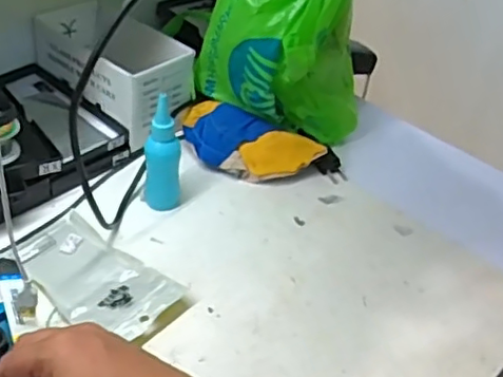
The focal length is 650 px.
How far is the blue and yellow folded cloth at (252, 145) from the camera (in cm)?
73.2
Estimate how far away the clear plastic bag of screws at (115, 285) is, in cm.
58.4
